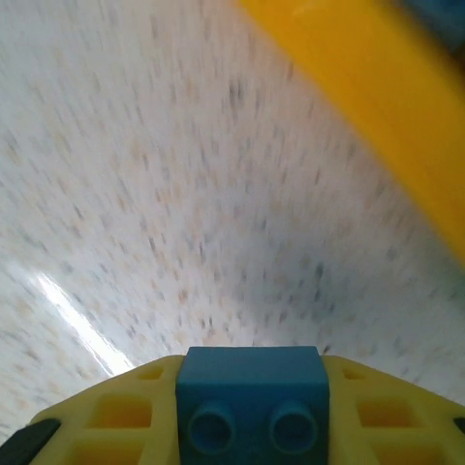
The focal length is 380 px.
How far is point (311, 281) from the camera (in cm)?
14.0
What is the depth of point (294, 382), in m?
0.07
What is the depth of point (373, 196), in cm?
13.7
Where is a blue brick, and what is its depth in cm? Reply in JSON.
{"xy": [253, 404], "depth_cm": 6.9}
